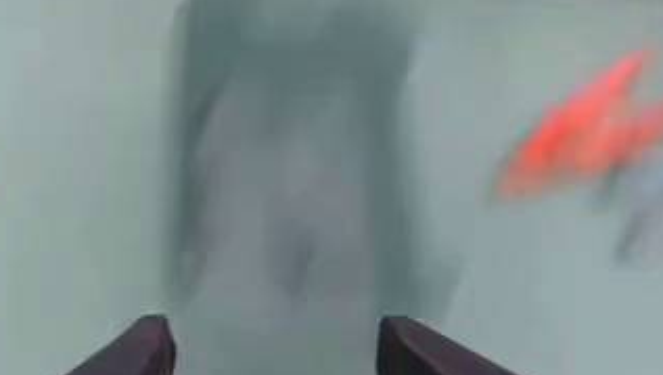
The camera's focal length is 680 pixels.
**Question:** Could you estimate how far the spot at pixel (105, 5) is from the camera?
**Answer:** 0.299 m.

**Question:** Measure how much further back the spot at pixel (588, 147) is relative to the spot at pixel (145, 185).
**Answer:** 0.073 m.

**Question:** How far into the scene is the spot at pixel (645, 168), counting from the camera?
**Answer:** 0.348 m.

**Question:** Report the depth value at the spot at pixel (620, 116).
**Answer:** 0.356 m.

